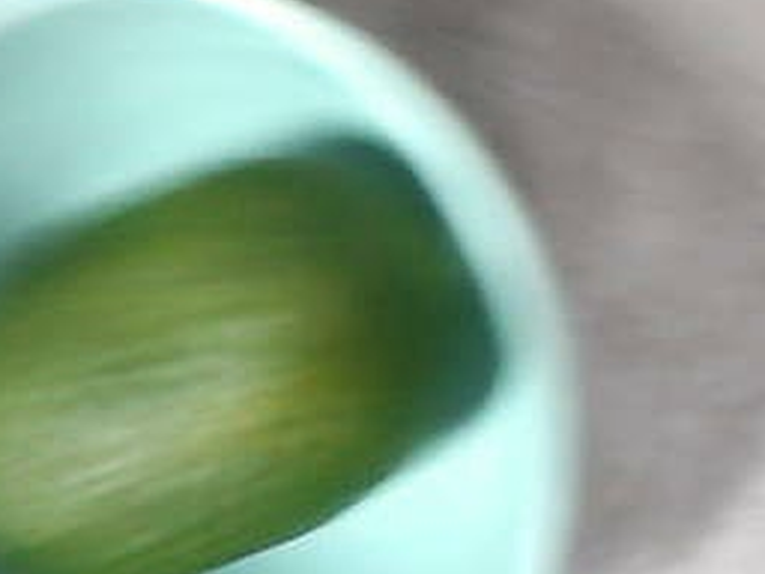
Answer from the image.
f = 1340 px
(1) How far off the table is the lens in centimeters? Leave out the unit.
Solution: 21.0
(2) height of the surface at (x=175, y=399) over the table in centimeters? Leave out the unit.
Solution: 5.5
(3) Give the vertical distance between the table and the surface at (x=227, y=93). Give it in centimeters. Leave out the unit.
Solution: 2.5
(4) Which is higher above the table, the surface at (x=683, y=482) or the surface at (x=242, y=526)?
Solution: surface at (x=242, y=526)
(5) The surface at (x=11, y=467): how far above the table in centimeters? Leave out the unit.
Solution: 5.6
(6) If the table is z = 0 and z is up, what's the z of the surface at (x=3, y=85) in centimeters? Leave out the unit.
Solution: 4.4
